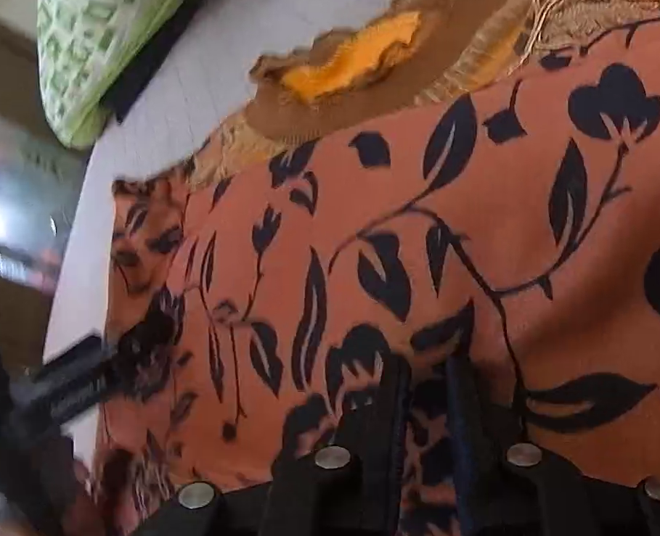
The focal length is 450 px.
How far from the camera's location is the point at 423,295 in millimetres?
129

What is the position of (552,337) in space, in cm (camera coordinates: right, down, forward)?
(5.5, 1.8, 10.0)

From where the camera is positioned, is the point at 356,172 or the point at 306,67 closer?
the point at 356,172

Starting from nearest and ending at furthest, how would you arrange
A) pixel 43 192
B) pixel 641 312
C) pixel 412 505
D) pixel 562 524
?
pixel 562 524 → pixel 641 312 → pixel 412 505 → pixel 43 192

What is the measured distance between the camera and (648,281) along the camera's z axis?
0.282 feet

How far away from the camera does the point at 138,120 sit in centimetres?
54.0

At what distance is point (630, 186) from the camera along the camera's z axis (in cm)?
8.9

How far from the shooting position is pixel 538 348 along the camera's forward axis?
0.334 ft

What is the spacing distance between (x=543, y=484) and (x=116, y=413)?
28.3cm

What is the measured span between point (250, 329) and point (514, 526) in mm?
147

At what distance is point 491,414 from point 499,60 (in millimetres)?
132

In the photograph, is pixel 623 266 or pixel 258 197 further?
pixel 258 197

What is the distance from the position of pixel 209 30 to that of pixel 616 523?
55.4cm

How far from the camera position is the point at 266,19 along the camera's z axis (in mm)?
357

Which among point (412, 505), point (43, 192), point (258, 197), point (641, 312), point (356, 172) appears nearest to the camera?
point (641, 312)

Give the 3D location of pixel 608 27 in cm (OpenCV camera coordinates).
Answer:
(9.0, -8.3, 11.3)

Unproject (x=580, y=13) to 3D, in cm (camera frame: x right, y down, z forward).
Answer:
(9.0, -9.8, 12.8)

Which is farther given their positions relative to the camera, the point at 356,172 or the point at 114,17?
the point at 114,17

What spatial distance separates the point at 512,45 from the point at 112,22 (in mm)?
492

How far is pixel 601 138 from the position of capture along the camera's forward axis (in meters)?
0.10

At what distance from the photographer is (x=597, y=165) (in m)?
0.10

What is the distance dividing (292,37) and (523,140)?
0.807 ft

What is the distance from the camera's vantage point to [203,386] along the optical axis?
0.21 meters
